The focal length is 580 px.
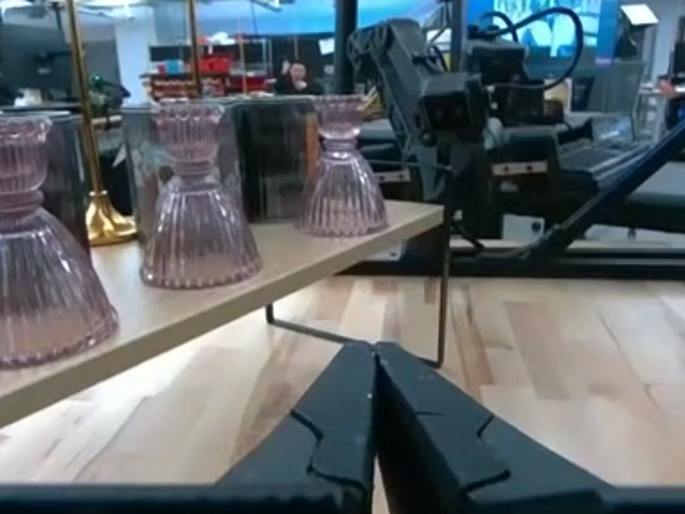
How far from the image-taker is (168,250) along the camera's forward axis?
1.026ft

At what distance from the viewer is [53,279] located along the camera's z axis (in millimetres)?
250

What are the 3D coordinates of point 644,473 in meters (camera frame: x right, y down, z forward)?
(0.157, 0.113, 0.305)

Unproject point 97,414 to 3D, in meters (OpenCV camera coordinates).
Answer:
(-0.159, 0.102, 0.370)

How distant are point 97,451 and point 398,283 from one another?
0.287 metres

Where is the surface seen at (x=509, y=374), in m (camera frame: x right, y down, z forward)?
(0.110, 0.078, 0.389)

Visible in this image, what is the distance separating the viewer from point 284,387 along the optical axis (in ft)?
1.267

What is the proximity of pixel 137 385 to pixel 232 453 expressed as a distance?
10.7 centimetres

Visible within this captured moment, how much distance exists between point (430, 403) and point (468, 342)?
362mm

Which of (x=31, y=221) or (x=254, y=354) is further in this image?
(x=254, y=354)

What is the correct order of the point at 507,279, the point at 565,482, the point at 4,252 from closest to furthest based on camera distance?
the point at 565,482
the point at 4,252
the point at 507,279

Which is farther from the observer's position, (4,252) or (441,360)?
(441,360)

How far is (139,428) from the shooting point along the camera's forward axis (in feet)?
1.160

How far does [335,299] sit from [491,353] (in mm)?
145

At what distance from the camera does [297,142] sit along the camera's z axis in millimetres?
424

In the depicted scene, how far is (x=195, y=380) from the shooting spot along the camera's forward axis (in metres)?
0.398

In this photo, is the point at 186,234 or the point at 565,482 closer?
the point at 565,482

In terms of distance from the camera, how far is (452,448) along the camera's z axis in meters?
0.066

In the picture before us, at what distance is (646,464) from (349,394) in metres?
0.295

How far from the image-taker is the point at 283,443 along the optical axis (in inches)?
2.63

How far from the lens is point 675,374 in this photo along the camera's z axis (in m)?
0.379

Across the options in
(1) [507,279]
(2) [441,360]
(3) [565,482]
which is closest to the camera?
(3) [565,482]

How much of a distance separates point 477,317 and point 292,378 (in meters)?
0.160
